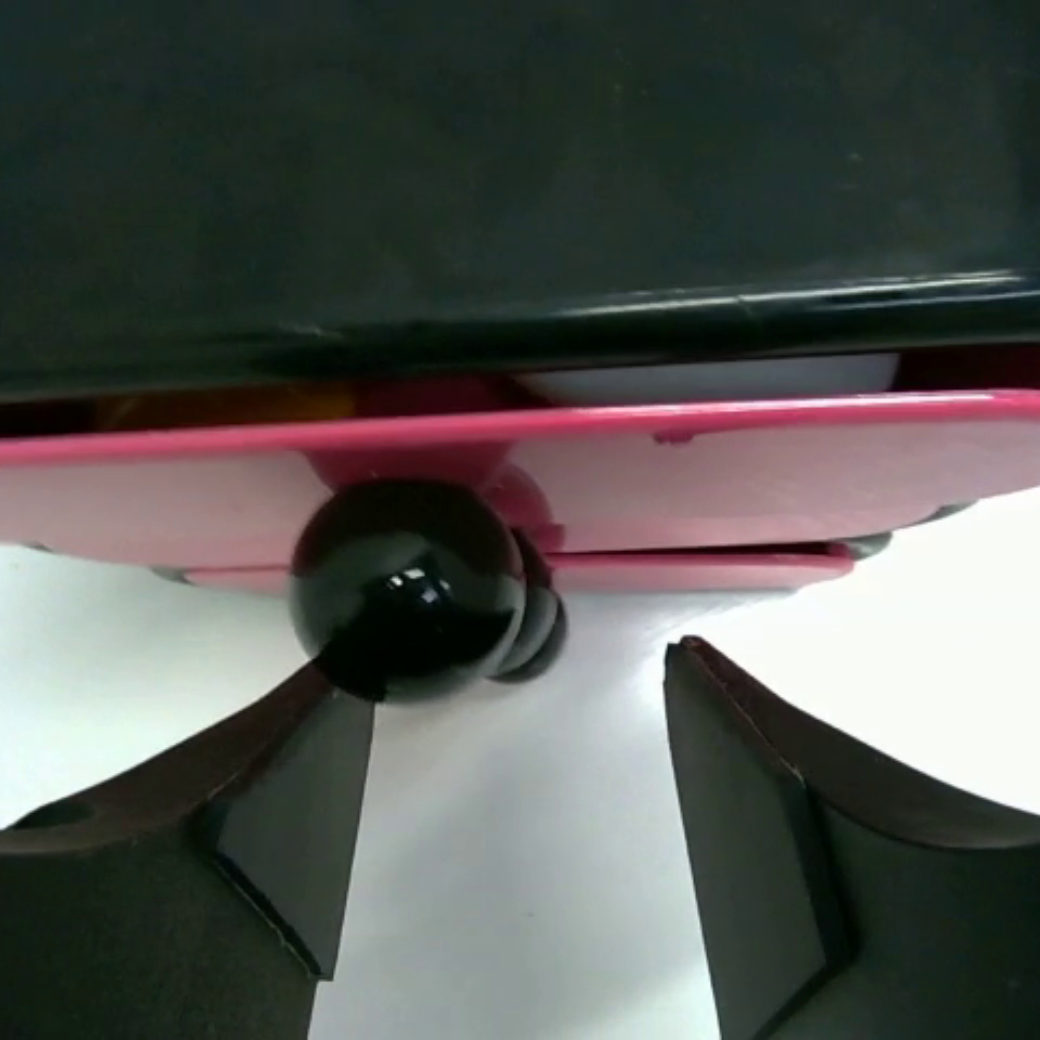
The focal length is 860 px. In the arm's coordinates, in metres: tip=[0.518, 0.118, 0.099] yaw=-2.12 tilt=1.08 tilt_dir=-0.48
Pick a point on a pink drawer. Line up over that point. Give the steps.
Pink drawer: at (479, 464)
Where the gripper would land: (519, 654)
Error right in the image ≈ 0.003 m
Error up in the image ≈ 0.018 m
Image right, in the arm's axes = (cos(yaw), sin(yaw)) = (cos(-2.12), sin(-2.12)) = (-0.522, -0.853)
Image up, in the arm's axes = (-sin(yaw), cos(yaw)) = (0.853, -0.522)
Move = error right × image right + error up × image up = 0.003 × (-0.522, -0.853) + 0.018 × (0.853, -0.522) = (0.014, -0.012) m
New position = tip + move = (0.518, 0.118) + (0.014, -0.012) = (0.532, 0.106) m
Distance to move = √(0.014² + (-0.012)²) = 0.018 m
Lined up already (within 0.02 m)? 0.018 < 0.02, so yes
